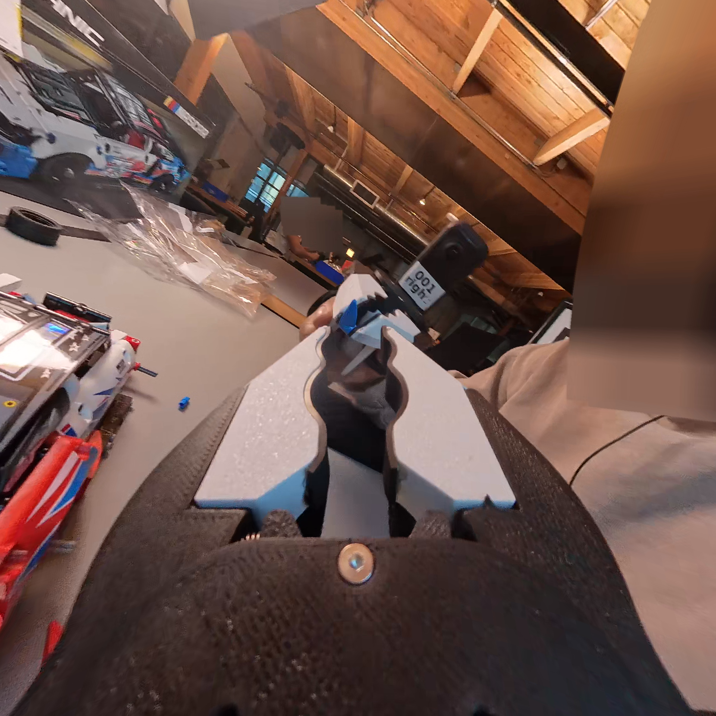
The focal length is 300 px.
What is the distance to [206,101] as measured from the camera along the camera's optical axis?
15.870 feet

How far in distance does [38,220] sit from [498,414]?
0.531 metres

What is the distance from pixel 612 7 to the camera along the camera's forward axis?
6.878 ft

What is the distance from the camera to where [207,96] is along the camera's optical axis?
479.8 cm

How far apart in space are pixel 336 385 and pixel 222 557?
39.7 cm

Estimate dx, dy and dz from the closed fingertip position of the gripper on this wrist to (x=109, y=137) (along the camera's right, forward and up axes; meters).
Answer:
(-0.381, 0.308, 0.324)

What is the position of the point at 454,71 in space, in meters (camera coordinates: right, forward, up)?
(1.052, 3.293, 3.137)

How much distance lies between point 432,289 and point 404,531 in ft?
0.726

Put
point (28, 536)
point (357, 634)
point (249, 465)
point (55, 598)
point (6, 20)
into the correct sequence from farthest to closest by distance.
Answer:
point (6, 20) > point (55, 598) > point (28, 536) > point (249, 465) > point (357, 634)

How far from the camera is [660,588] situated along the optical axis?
160mm

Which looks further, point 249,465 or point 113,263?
point 113,263

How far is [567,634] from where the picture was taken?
0.043 m

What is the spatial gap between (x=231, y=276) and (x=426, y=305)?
0.429m

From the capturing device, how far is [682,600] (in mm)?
152

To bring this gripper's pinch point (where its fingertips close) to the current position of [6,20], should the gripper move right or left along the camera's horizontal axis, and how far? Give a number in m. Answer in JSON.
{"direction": "left", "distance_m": 0.364}

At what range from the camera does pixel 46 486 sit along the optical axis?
0.110m

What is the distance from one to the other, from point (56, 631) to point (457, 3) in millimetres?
4344

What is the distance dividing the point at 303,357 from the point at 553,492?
81mm

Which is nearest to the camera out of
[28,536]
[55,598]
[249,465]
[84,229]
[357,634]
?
[357,634]

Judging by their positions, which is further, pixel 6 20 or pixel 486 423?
pixel 6 20

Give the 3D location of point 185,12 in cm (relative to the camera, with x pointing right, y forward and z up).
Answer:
(-27.6, 48.1, 55.4)

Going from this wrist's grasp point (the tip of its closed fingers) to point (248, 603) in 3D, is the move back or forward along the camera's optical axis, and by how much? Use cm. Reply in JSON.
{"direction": "back", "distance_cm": 10.7}

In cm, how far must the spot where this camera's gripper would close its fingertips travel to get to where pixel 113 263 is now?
44.7

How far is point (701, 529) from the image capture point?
6.46 inches

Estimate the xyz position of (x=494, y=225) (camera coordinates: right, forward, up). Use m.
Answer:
(1.849, 4.075, 1.803)

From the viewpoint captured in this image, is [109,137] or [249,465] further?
[109,137]

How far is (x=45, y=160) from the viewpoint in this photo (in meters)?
0.418
